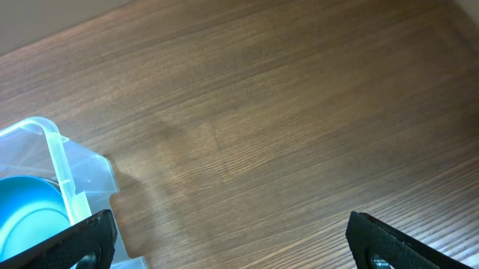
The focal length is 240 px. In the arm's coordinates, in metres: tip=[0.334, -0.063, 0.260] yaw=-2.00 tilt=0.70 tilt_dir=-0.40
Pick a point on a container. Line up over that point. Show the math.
Container: at (40, 154)
Going straight down, the gripper lands at: (243, 207)
Error right in the image ≈ -0.261 m
Error up in the image ≈ 0.063 m
Image right, in the arm's axes = (cos(yaw), sin(yaw)) = (cos(-2.00), sin(-2.00)) = (-0.416, -0.909)
Image up, in the arm's axes = (-sin(yaw), cos(yaw)) = (0.909, -0.416)
Move = error right × image right + error up × image up = -0.261 × (-0.416, -0.909) + 0.063 × (0.909, -0.416) = (0.166, 0.211) m
Target = tip + move = (0.334, -0.063) + (0.166, 0.211) = (0.500, 0.148) m
Length of the move = √(0.166² + 0.211²) = 0.268 m
Lined up to begin with (within 0.02 m)? 0.268 ≥ 0.02, so no
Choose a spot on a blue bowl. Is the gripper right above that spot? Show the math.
Blue bowl: at (34, 217)
Going straight down, the gripper lands at: (243, 207)
Error right in the image ≈ -0.294 m
Error up in the image ≈ -0.017 m
Image right, in the arm's axes = (cos(yaw), sin(yaw)) = (cos(-2.00), sin(-2.00)) = (-0.416, -0.909)
Image up, in the arm's axes = (-sin(yaw), cos(yaw)) = (0.909, -0.416)
Move = error right × image right + error up × image up = -0.294 × (-0.416, -0.909) + (-0.017) × (0.909, -0.416) = (0.107, 0.274) m
Target = tip + move = (0.334, -0.063) + (0.107, 0.274) = (0.441, 0.211) m
Length of the move = √(0.107² + 0.274²) = 0.294 m
Lined up (within 0.02 m)? 0.294 ≥ 0.02, so no
